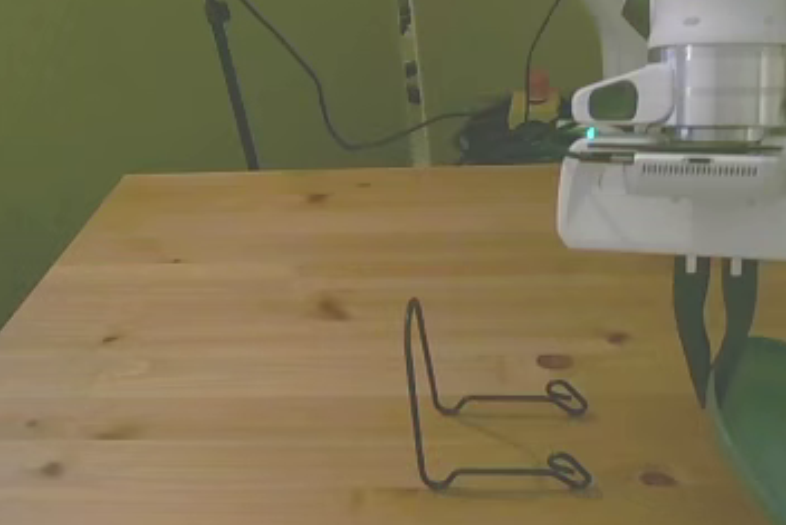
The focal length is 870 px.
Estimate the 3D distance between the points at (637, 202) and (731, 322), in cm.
9.4
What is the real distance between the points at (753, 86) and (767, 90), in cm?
0.9
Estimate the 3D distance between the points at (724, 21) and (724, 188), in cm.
9.9
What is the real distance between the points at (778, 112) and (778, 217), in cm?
6.1
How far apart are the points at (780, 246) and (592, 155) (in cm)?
12.4
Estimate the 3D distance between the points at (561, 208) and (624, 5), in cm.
13.9
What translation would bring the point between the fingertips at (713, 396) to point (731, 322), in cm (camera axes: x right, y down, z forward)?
0.6, -4.9, -2.2
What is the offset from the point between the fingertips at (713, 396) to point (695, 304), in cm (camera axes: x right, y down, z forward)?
-1.5, -6.0, -1.6
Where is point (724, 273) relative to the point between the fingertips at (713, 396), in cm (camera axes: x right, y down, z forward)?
0.1, -8.0, -2.5
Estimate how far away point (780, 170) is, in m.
0.51
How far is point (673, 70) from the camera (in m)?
0.49
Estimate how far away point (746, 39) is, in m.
0.48
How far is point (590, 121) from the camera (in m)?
0.52
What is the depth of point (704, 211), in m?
0.52
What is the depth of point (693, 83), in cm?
48.8
